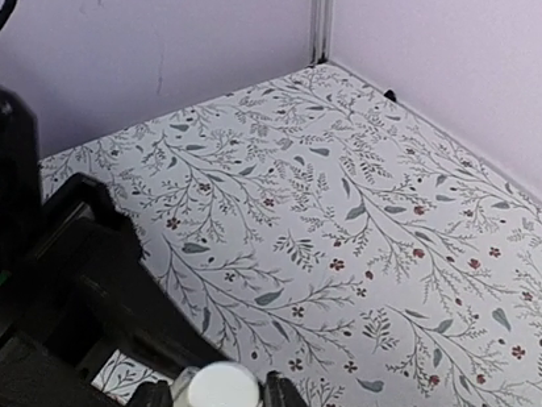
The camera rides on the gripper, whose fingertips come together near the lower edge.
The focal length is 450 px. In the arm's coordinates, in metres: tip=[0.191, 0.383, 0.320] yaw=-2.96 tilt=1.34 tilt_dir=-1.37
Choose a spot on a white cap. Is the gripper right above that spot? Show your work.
White cap: at (221, 395)
Going straight down, the gripper lands at: (212, 398)
Offset right in the picture ≈ 0.002 m
Offset up in the picture ≈ -0.003 m
Picture right, in the arm's axes = (cos(yaw), sin(yaw)) = (cos(-2.96), sin(-2.96)) = (-0.984, -0.181)
Picture up, in the arm's axes = (-sin(yaw), cos(yaw)) = (0.181, -0.984)
Move = offset right * picture right + offset up * picture up = 0.002 * (-0.984, -0.181) + (-0.003) * (0.181, -0.984) = (-0.003, 0.003) m
New position = tip + move = (0.191, 0.383) + (-0.003, 0.003) = (0.188, 0.386) m
Distance to move = sqrt((-0.003)^2 + 0.003^2) = 0.004 m
Lined up (within 0.02 m)? 0.004 < 0.02, so yes
